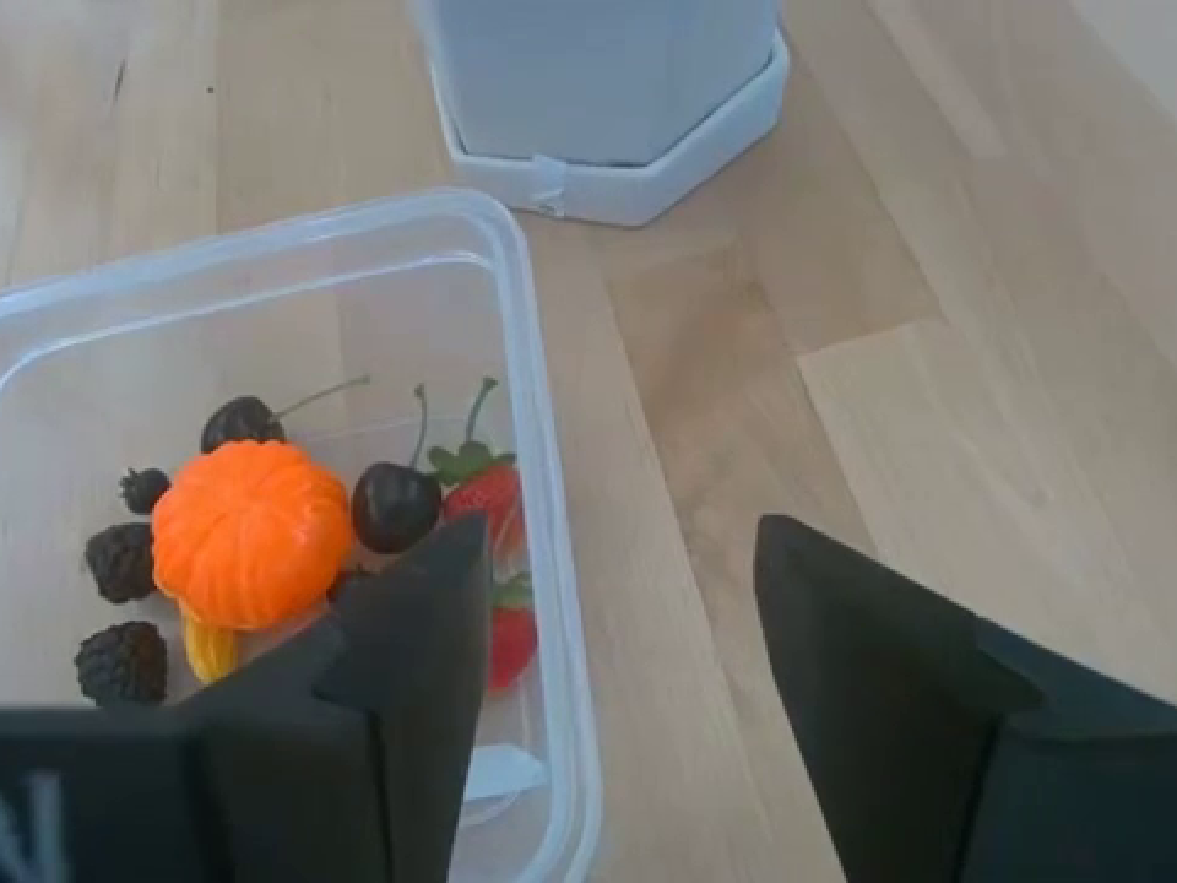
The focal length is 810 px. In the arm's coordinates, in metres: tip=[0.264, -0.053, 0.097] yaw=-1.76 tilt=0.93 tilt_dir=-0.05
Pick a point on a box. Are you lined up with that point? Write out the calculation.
Box: pixel (204, 271)
Spot straight below the gripper: (669, 738)
Error right in the picture: about -0.105 m
Error up in the picture: about 0.104 m
Picture right, in the arm's axes = (cos(yaw), sin(yaw)) = (cos(-1.76), sin(-1.76)) = (-0.188, -0.982)
Picture up, in the arm's axes = (-sin(yaw), cos(yaw)) = (0.982, -0.188)
Move = error right * picture right + error up * picture up = -0.105 * (-0.188, -0.982) + 0.104 * (0.982, -0.188) = (0.122, 0.084) m
New position = tip + move = (0.264, -0.053) + (0.122, 0.084) = (0.386, 0.031) m
Distance to move = sqrt(0.122^2 + 0.084^2) = 0.148 m
Lined up (within 0.02 m)? 0.148 >= 0.02, so no
